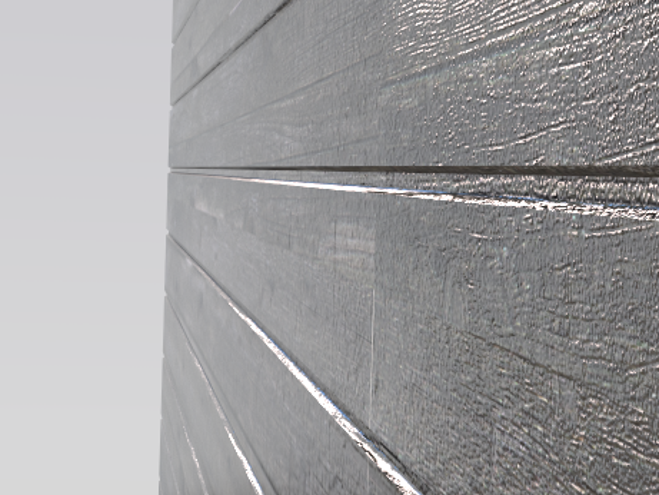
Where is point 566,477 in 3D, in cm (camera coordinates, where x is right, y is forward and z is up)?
(7, 36, -6)

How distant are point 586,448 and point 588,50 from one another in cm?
11

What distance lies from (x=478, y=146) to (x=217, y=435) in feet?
3.17

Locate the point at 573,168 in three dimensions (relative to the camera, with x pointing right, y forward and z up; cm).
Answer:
(7, 36, 2)

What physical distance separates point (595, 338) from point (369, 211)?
0.95 ft

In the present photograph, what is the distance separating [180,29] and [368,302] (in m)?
1.74

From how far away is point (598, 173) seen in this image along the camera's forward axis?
0.35m

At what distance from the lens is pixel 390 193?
59cm

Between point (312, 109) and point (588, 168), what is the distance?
0.46 meters

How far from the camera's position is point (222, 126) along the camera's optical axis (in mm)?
1407

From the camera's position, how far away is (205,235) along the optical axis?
5.26 feet

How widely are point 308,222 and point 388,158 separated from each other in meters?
0.23

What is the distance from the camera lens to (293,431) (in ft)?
2.79

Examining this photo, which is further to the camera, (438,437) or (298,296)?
(298,296)

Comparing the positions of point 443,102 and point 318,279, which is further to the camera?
point 318,279

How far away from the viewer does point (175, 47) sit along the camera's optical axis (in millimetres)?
2413

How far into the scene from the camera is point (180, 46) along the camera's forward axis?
2.23m

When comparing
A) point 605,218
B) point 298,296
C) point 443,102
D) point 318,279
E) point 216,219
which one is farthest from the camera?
point 216,219

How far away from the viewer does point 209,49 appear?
63.3 inches

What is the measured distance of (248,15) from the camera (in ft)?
3.86

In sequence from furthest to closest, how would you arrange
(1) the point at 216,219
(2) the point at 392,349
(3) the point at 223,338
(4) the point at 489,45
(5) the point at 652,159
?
1. (1) the point at 216,219
2. (3) the point at 223,338
3. (2) the point at 392,349
4. (4) the point at 489,45
5. (5) the point at 652,159

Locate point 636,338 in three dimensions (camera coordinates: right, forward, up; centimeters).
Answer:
(7, 32, -2)
